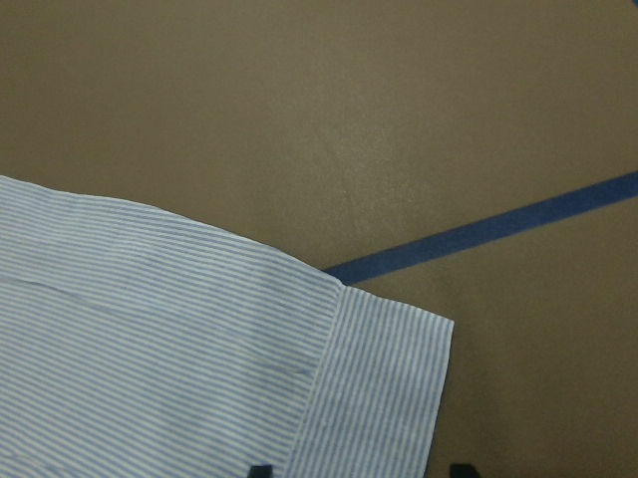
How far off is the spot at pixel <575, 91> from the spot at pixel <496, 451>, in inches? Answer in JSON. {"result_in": 5.9}
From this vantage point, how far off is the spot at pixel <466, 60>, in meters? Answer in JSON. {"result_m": 0.219}
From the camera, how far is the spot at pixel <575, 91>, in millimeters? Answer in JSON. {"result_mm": 198}
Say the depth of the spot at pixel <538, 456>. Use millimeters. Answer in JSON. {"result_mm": 146}
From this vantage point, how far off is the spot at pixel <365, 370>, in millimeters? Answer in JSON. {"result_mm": 168}
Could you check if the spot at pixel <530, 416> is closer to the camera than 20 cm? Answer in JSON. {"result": true}
